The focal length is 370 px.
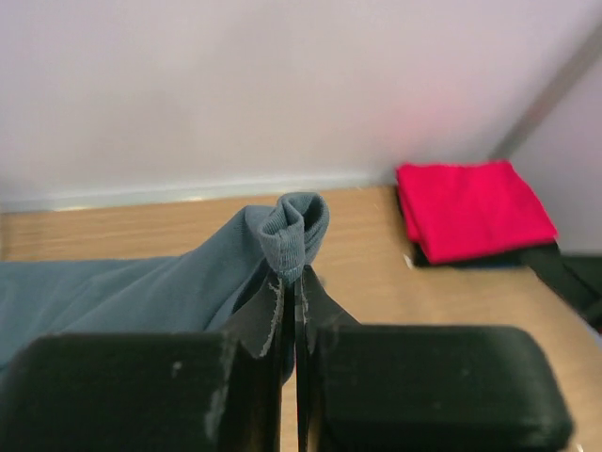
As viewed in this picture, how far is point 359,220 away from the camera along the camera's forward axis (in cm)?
74.3

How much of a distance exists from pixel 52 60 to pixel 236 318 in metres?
0.52

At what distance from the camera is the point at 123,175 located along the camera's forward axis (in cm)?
63.5

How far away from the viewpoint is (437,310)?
0.66 meters

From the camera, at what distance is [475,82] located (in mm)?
665

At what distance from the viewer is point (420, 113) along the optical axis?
0.69 meters

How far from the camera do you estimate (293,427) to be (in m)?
0.49

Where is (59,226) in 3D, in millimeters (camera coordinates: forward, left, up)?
(599, 396, 3)

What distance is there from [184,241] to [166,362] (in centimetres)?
62.8

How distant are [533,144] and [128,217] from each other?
83.8 centimetres

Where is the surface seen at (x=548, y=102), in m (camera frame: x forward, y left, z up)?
(0.744, -0.503, 0.256)

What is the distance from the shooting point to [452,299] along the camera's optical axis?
0.68 m

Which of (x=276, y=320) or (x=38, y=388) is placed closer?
(x=38, y=388)

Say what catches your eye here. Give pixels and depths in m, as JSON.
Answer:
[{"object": "dark folded shirt", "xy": [469, 258], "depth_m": 0.701}]

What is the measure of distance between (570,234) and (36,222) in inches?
38.49

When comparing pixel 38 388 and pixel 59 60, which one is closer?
pixel 38 388

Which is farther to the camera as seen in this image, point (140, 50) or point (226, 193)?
point (226, 193)

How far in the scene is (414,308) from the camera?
0.65 meters
